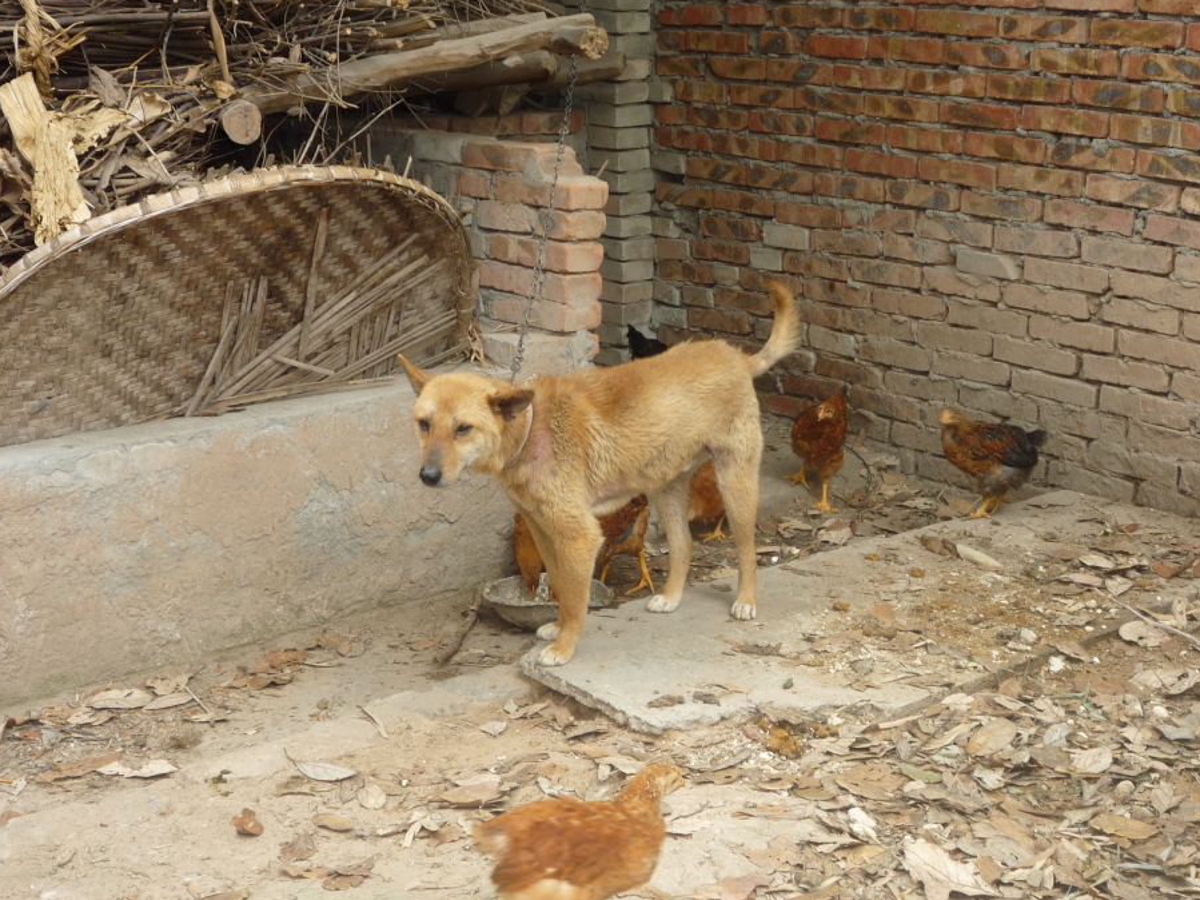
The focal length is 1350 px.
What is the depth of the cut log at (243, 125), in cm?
485.9
